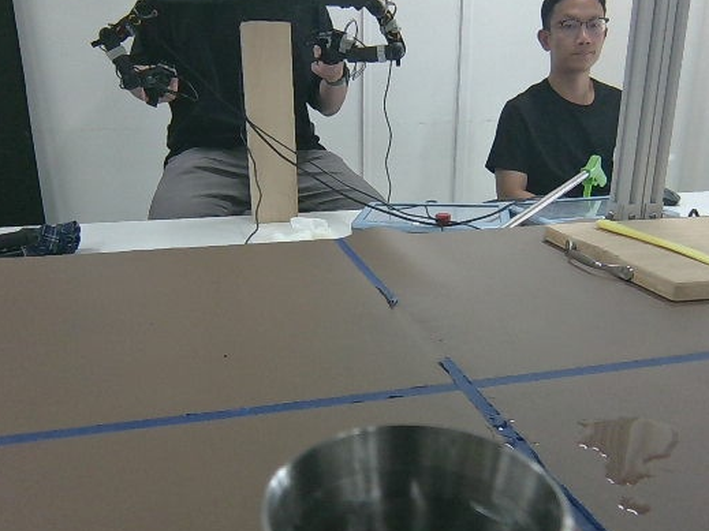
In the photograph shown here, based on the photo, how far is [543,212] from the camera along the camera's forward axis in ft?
4.191

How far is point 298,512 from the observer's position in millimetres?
119

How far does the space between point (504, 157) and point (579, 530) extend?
178.3 centimetres

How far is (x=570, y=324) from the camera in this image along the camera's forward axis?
1.615ft

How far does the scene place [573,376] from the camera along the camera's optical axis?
0.405 meters

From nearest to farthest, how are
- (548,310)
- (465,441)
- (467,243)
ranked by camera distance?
(465,441)
(548,310)
(467,243)

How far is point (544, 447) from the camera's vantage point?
0.325 metres

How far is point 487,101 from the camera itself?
2.773 meters

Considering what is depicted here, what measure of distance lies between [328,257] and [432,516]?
562 mm

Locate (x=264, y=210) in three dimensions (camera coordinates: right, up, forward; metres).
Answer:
(-0.189, 0.114, 1.342)

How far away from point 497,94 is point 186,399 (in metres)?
2.635

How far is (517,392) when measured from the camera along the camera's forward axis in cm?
38.3

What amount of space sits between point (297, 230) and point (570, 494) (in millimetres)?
881

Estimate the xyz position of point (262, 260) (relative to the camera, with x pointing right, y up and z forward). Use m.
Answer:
(-0.098, 0.006, 0.682)

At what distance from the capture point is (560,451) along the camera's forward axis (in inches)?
12.66

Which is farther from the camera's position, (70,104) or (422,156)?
(422,156)

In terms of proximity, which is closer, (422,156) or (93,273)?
(93,273)

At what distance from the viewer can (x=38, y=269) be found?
2.151ft

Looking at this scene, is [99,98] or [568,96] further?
[99,98]

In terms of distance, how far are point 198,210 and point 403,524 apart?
140.3cm

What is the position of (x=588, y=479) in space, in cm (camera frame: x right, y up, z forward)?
(11.1, -10.2, 29.7)

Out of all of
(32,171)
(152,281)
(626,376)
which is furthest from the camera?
(32,171)

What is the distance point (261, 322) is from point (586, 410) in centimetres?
25.4
